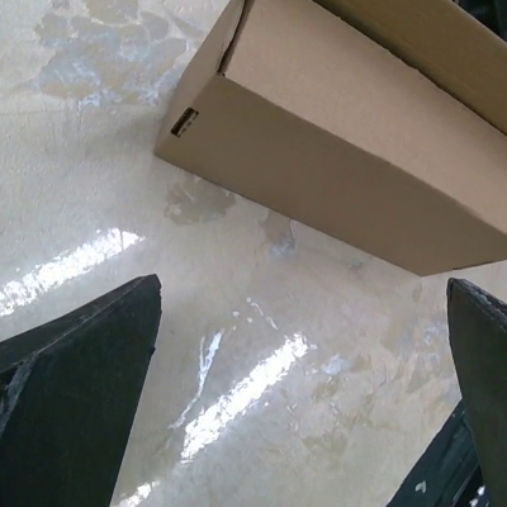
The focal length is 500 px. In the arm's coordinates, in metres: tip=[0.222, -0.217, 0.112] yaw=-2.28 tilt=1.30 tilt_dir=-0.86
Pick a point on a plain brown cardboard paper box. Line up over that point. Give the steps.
Plain brown cardboard paper box: pixel (297, 113)
Going straight down, the gripper lands at: (196, 337)
Gap right in the image ≈ 0.000 m
Gap up in the image ≈ 0.069 m
Image right, in the arm's axes = (cos(yaw), sin(yaw)) = (cos(-2.28), sin(-2.28)) = (-0.651, -0.759)
Image up, in the arm's axes = (-sin(yaw), cos(yaw)) = (0.759, -0.651)
Move = gap right · image right + gap up · image up = 0.000 · (-0.651, -0.759) + 0.069 · (0.759, -0.651) = (0.052, -0.045) m
Target = tip + move = (0.222, -0.217) + (0.052, -0.045) = (0.274, -0.262) m
Length of the move = √(0.052² + (-0.045)²) = 0.069 m
Already lined up (within 0.02 m)? 0.069 ≥ 0.02, so no
